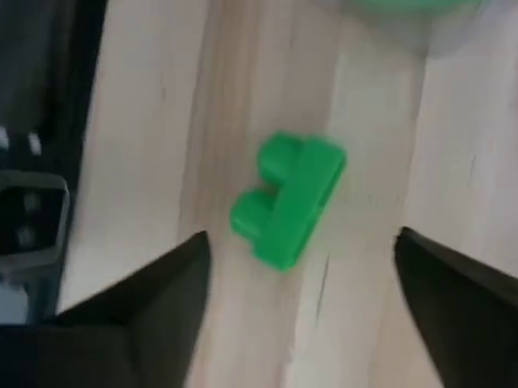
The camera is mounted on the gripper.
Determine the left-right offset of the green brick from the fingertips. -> Left by 0.6 centimetres
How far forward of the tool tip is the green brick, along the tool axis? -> 6.3 centimetres
